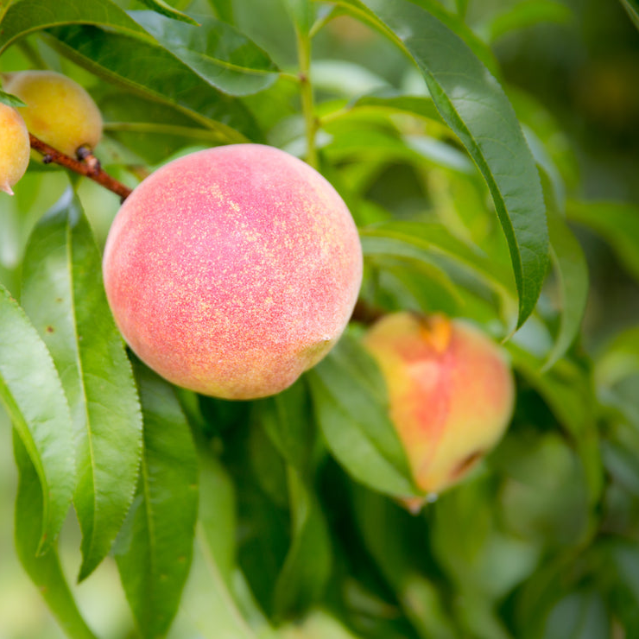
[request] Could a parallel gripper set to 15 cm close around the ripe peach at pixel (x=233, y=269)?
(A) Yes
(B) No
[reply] A
